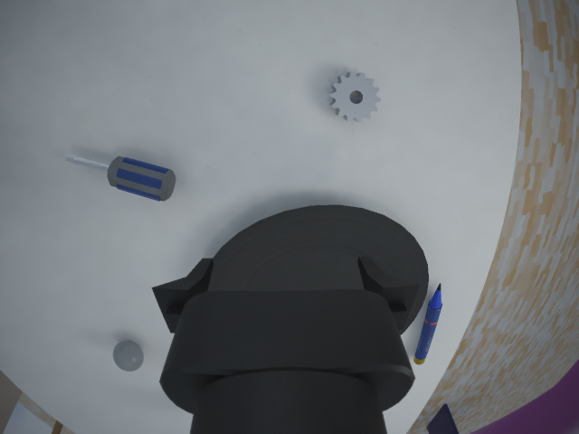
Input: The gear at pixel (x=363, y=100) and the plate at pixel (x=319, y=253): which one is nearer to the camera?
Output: the gear
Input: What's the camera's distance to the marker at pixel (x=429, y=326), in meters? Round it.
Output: 0.27 m
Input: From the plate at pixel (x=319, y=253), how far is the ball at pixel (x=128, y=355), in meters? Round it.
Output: 0.25 m
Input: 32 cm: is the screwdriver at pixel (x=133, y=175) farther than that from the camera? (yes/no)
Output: no
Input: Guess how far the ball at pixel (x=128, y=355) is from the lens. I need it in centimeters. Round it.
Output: 25 cm
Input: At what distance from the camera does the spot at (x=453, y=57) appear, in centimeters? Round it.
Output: 16 cm
